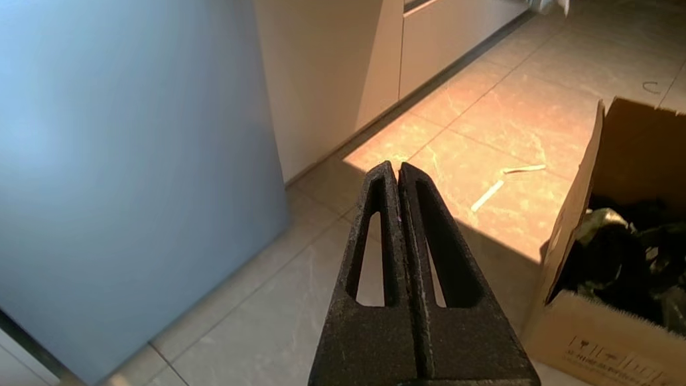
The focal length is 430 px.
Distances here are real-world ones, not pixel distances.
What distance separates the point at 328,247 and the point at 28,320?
0.67m

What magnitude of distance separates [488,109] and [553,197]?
489 mm

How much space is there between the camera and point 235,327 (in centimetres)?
104.0

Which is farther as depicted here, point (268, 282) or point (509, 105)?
point (509, 105)

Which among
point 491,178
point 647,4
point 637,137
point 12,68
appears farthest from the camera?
point 647,4

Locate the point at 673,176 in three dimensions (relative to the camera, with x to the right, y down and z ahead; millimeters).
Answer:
(784, -40, 980)

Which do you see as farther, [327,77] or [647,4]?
[647,4]

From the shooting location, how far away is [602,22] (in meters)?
2.12

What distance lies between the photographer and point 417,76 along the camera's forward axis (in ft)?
5.09

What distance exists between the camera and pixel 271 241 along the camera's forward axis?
1.19 meters

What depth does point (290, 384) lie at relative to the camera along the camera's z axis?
3.081 ft

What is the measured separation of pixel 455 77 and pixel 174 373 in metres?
1.49

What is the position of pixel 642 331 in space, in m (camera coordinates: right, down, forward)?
(0.434, 0.201, 0.601)

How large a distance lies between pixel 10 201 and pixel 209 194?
1.157 ft

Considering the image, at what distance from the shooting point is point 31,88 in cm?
59.1

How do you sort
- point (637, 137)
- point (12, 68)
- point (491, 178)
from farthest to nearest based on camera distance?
point (491, 178) → point (637, 137) → point (12, 68)

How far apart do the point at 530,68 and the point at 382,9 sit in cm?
94.9

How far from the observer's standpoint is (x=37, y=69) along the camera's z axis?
587 mm

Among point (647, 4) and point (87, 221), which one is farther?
point (647, 4)

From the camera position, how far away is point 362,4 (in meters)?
1.14

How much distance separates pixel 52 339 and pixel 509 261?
40.60 inches

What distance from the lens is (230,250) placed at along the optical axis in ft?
3.49

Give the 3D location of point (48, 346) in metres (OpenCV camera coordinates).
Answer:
(-0.535, 0.280, 0.800)
